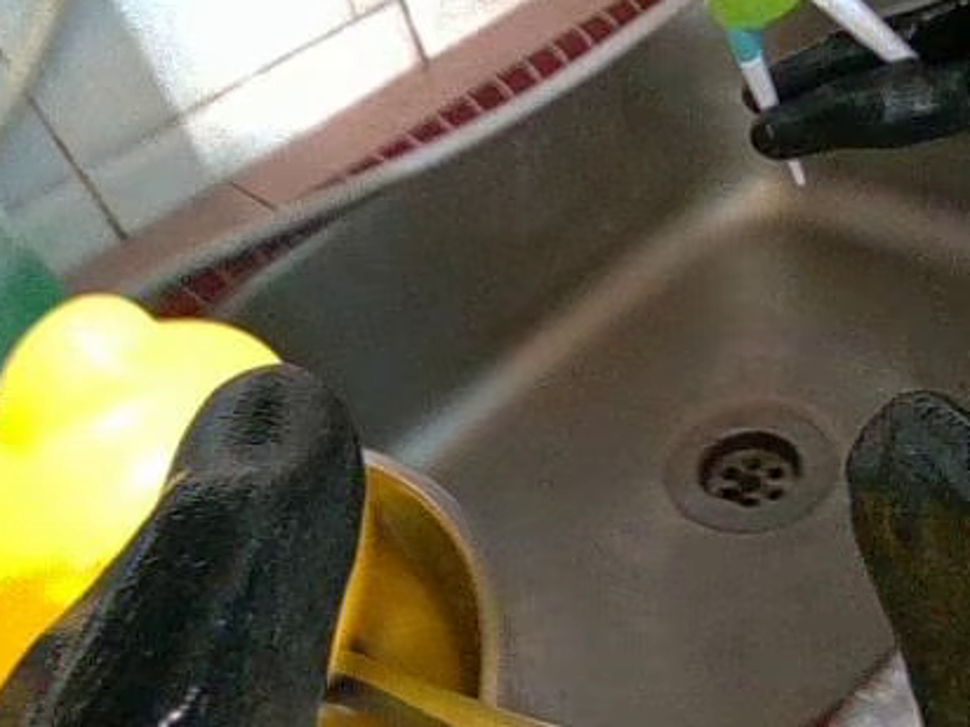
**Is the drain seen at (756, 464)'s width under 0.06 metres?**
No.

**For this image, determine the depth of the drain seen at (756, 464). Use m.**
0.481 metres.

